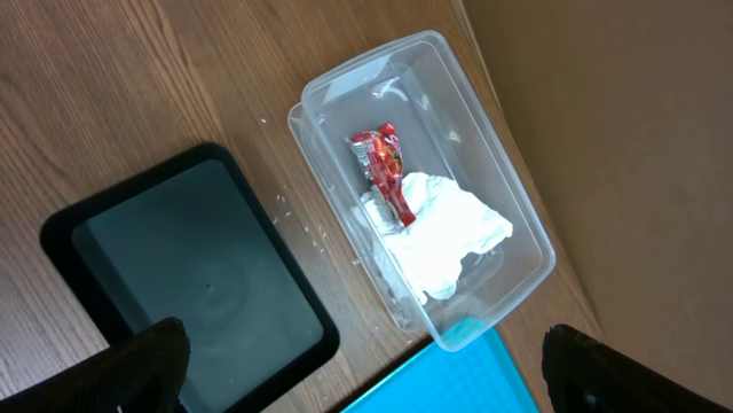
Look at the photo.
Tell me the gap between the fingertips and the red wrapper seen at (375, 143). -> 39.3 centimetres
